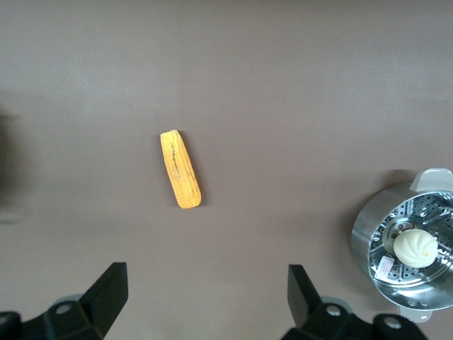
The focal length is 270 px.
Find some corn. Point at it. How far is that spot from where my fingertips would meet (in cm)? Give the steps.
Where the fingertips would meet: at (210, 270), depth ≈ 16.4 cm
Corn: at (180, 169), depth ≈ 51.5 cm
Forward = object depth - fingertip depth = 51.5 - 16.4 = 35.1 cm
Right of the fingertips ≈ -7.8 cm
Down from the fingertips ≈ -6.2 cm
Distance = √(forward² + right² + down²) = √(35.1² + (-7.8)² + (-6.2)²) = 36.5 cm
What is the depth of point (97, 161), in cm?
56.1
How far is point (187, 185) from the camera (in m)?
0.52
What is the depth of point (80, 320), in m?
0.10
